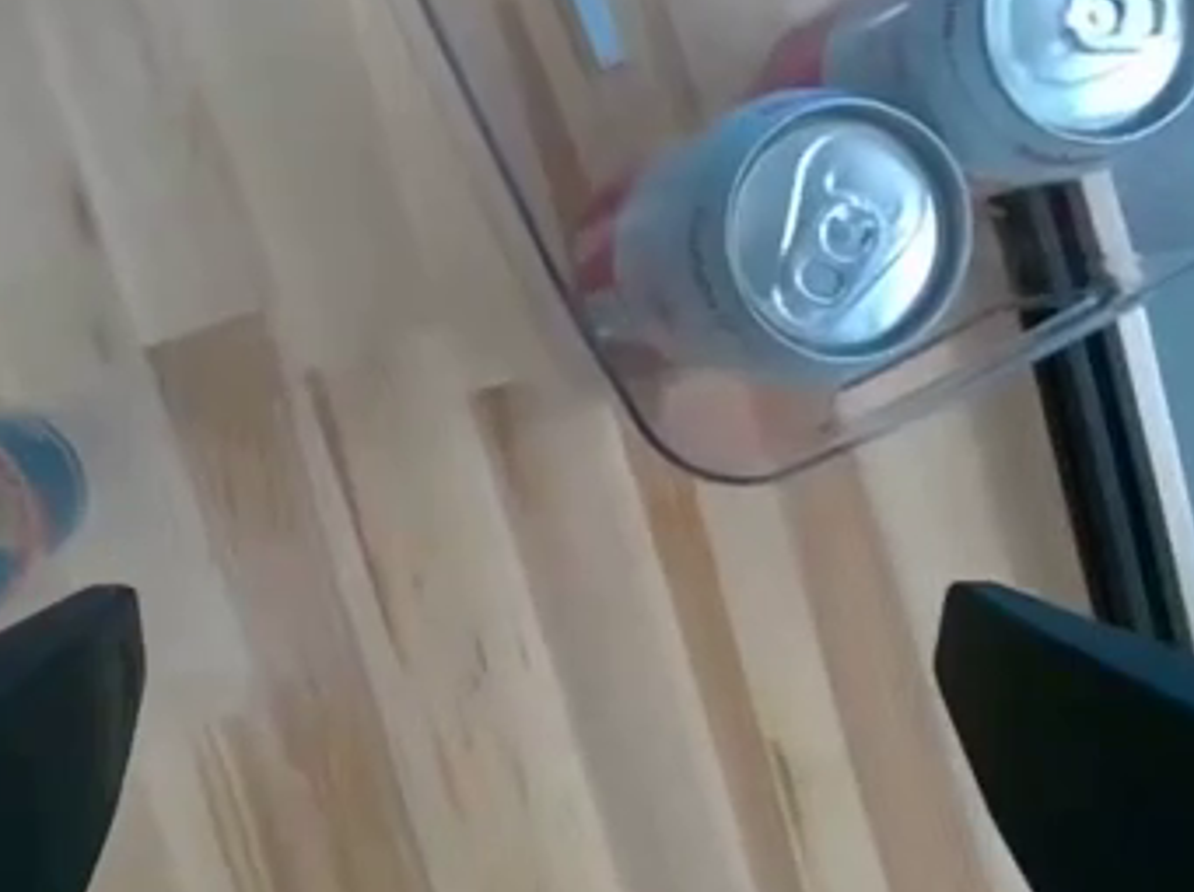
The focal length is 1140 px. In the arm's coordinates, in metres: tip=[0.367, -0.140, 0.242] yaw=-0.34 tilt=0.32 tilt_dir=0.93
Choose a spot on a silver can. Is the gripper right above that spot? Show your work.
Silver can: pixel (772, 257)
Going straight down, the gripper lands at: (403, 456)
Gap right in the picture ~ 0.068 m
Gap up in the picture ~ 0.050 m
Picture right, in the arm's axes = (cos(yaw), sin(yaw)) = (cos(-0.34), sin(-0.34)) = (0.943, -0.333)
Picture up, in the arm's axes = (-sin(yaw), cos(yaw)) = (0.333, 0.943)
Move = gap right * picture right + gap up * picture up = 0.068 * (0.943, -0.333) + 0.050 * (0.333, 0.943) = (0.081, 0.025) m
Goal = tip + move = (0.367, -0.140) + (0.081, 0.025) = (0.448, -0.115) m
Length of the move = sqrt(0.081**2 + 0.025**2) = 0.085 m
Lined up (within 0.02 m)? 0.085 >= 0.02, so no
